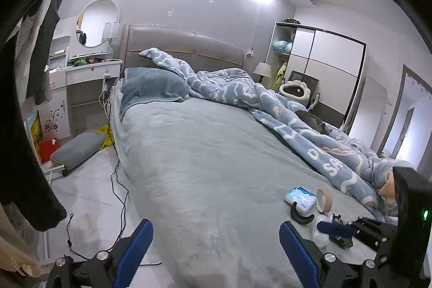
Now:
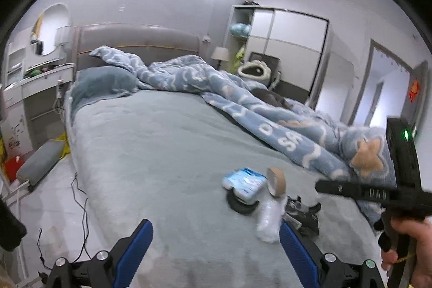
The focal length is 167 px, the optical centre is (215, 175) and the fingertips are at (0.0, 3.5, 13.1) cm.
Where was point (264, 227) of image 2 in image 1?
[317, 235]
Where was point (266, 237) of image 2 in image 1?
[319, 243]
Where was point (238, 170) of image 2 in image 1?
[295, 188]
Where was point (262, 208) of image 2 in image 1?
[316, 220]
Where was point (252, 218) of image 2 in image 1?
[307, 228]
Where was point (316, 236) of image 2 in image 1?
[350, 247]
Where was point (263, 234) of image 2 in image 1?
[317, 241]
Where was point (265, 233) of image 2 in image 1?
[318, 239]
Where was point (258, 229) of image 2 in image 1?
[313, 237]
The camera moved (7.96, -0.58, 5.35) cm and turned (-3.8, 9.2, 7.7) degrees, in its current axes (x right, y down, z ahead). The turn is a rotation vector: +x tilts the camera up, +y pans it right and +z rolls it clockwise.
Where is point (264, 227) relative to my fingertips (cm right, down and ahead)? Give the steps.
In image 1: (317, 235)
Lens distortion: too large to triangulate
Estimated depth ≈ 20.2 cm
Right of the camera ≈ 6.4 cm
Down from the camera ≈ 6.7 cm
Offset = (right, down, depth) - fingertips = (6.4, 6.7, 20.2) - (0.0, 3.5, 13.1) = (6.4, 3.2, 7.1) cm
Would the fingertips close on that exact spot? no
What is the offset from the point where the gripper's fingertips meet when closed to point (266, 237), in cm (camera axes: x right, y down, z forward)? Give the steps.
In image 1: (319, 243)
Lens distortion: too large to triangulate
Estimated depth ≈ 20.4 cm
Right of the camera ≈ 6.8 cm
Down from the camera ≈ 8.3 cm
Offset = (right, down, depth) - fingertips = (6.8, 8.3, 20.4) - (0.0, 3.5, 13.1) = (6.8, 4.8, 7.3) cm
Would the fingertips close on that exact spot? no
